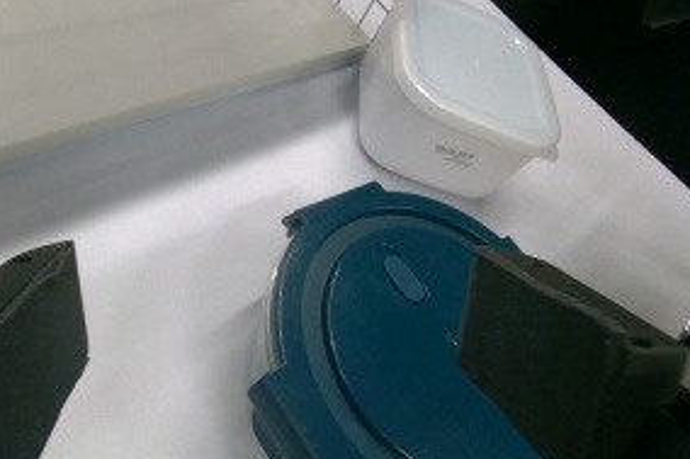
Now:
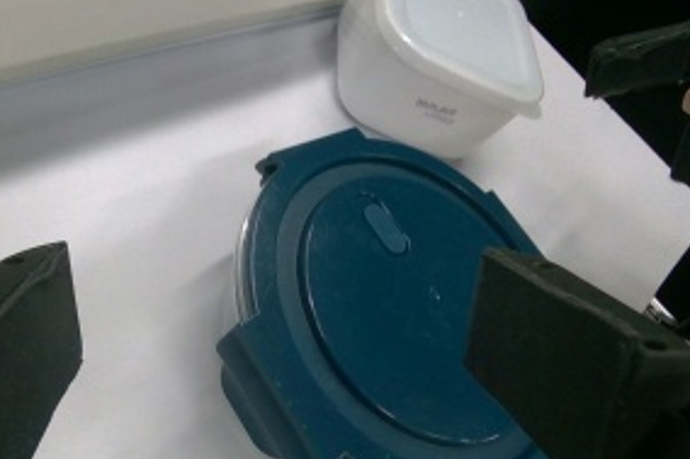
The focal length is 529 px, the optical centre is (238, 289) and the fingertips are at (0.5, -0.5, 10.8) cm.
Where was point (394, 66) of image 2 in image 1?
[413, 115]
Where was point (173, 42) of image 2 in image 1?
[204, 98]
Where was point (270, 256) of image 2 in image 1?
[296, 308]
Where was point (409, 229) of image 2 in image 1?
[427, 278]
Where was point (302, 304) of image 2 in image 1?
[326, 354]
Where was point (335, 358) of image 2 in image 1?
[357, 404]
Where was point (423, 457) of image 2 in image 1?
out of view
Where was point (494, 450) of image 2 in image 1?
out of view
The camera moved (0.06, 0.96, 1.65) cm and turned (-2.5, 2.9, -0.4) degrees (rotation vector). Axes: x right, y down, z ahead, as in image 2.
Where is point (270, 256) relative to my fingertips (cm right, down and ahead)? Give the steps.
Same point in image 1: (296, 308)
Lens distortion: small
Corrected for the turn = (296, 308) rotated by (2.5, -2.9, 0.4) degrees = (269, 285)
Shift in y = 285 - 256 = 29 px
Pixels from centre = 285 - 289 = -4 px
Depth = (focal length × move down - pixels from centre × move ahead) / shift = (529 × 0.96 - (-4) × 1.65) / 29 = (507.84 - (-6.6)) / 29 = 514.44 / 29 = 17.7 cm
Right of the camera = (x - centre x) × depth / focal length = (270 - 238) × 17.7 / 529 = 1.1 cm
Down from the camera = (y - centre y) × depth / focal length = (256 - 289) × 17.7 / 529 = -1.1 cm
From the fingertips = (right, down, depth) - fingertips = (1.1, -1.1, 17.7) - (0.5, -0.5, 10.8) = (0.6, -0.6, 6.9) cm
Between the fingers? no
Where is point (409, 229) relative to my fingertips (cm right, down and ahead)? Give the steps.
Same point in image 1: (427, 278)
Lens distortion: small
Corrected for the turn = (427, 278) rotated by (2.5, -2.9, 0.4) degrees = (398, 256)
Shift in y = 256 - 229 = 27 px
Pixels from centre = 256 - 289 = -33 px
Depth = (focal length × move down - pixels from centre × move ahead) / shift = (529 × 0.96 - (-33) × 1.65) / 27 = (507.84 - (-54.45)) / 27 = 562.29 / 27 = 20.8 cm
Right of the camera = (x - centre x) × depth / focal length = (409 - 238) × 20.8 / 529 = 6.7 cm
Down from the camera = (y - centre y) × depth / focal length = (229 - 289) × 20.8 / 529 = -2.4 cm
From the fingertips = (right, down, depth) - fingertips = (6.7, -2.4, 20.8) - (0.5, -0.5, 10.8) = (6.2, -1.9, 10.0) cm
Between the fingers? no
